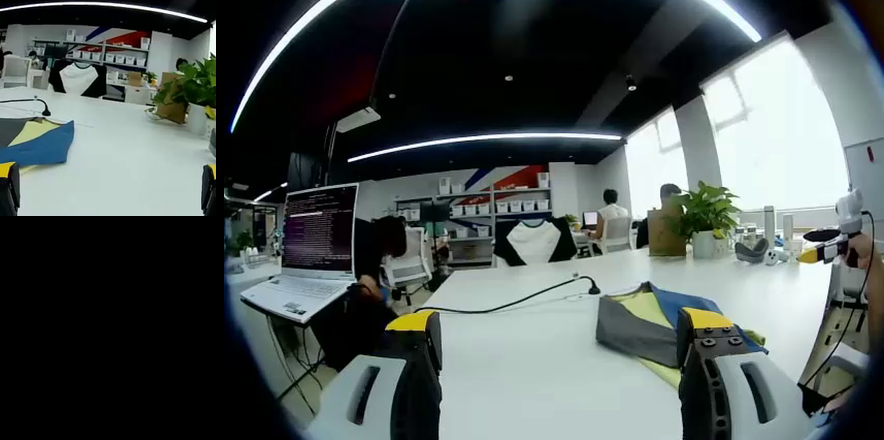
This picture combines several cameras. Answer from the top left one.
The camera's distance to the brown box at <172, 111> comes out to 83.1 centimeters.
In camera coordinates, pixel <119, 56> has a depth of 500.3 centimeters.
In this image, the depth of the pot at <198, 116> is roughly 63.0 centimeters.
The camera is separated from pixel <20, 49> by 535.7 centimeters.
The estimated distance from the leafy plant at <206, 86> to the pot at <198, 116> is 13.6 centimeters.
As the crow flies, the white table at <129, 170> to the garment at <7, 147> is 29.3 centimeters.
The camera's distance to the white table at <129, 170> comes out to 35.4 centimeters.
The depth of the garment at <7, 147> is 33.9 centimeters.
